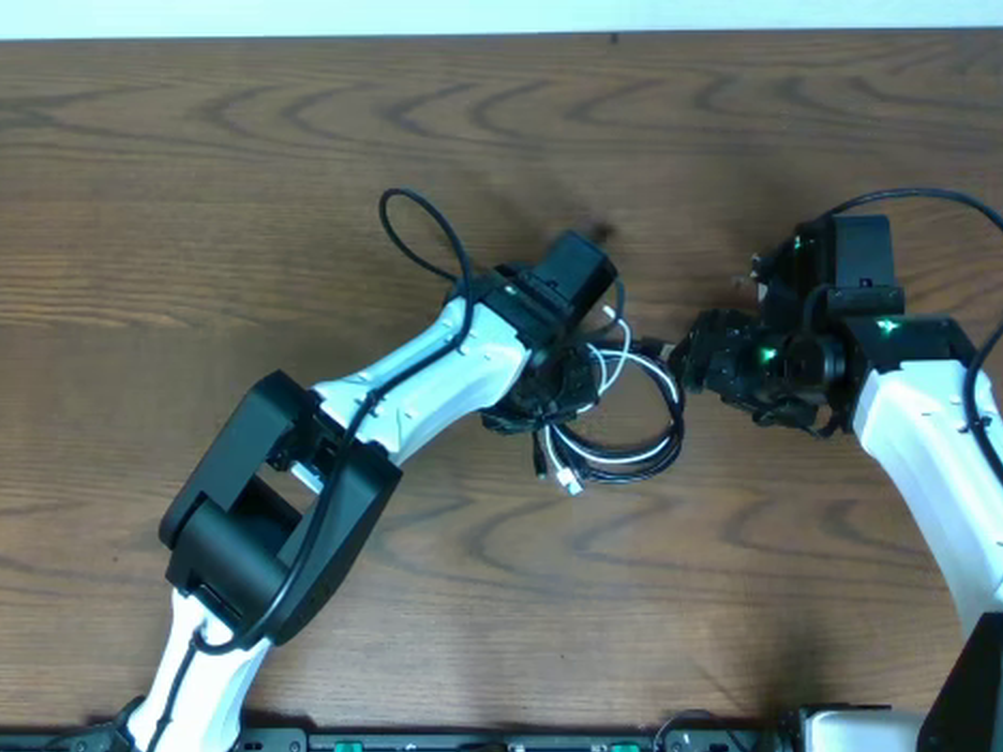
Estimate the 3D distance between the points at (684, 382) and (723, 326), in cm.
5.3
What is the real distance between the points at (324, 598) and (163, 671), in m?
0.142
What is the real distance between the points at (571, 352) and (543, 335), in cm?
19.0
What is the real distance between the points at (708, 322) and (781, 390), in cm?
8.7
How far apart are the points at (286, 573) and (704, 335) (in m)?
0.416
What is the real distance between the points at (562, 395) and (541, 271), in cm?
13.7
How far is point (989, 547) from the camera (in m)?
0.461
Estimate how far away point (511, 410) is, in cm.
83.6
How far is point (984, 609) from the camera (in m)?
0.452
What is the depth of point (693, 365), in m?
0.772
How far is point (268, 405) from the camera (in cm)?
50.9
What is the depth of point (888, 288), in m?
0.638
